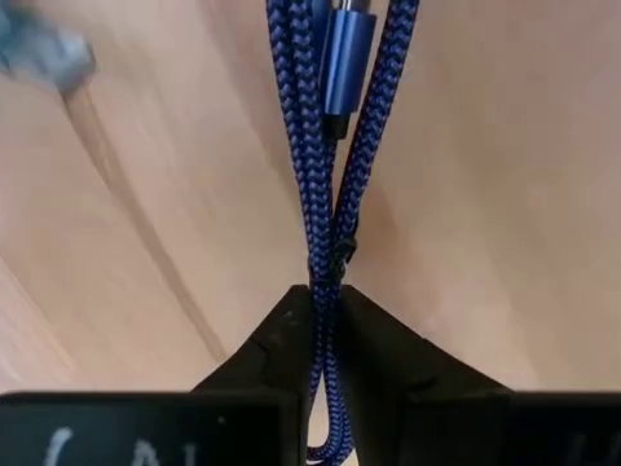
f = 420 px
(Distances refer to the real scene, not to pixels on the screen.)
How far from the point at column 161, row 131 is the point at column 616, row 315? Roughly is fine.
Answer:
16 cm or so.
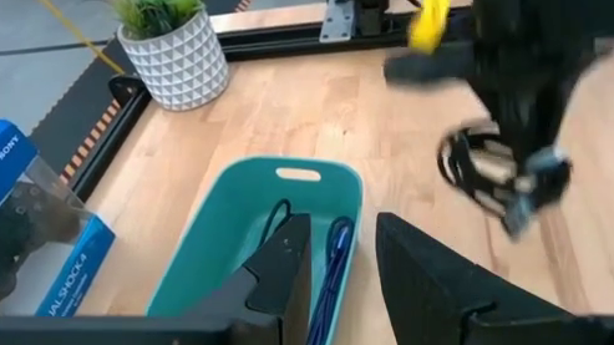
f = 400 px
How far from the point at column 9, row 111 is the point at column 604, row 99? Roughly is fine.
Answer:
305 cm or so.
